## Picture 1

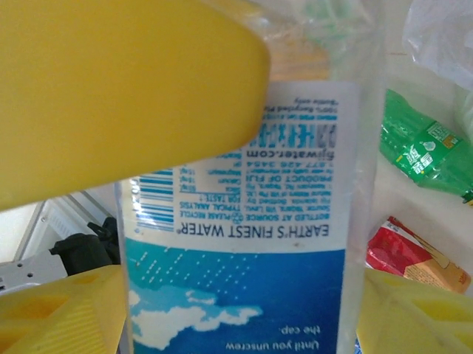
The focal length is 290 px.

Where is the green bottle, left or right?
Right.
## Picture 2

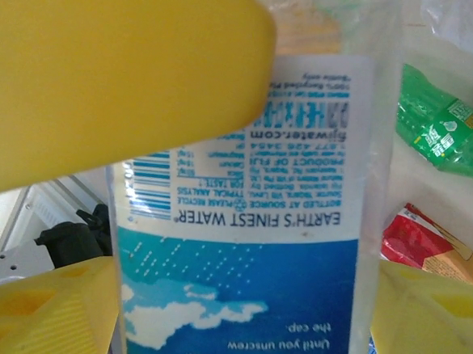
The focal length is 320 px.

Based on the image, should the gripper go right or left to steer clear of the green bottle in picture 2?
Left.
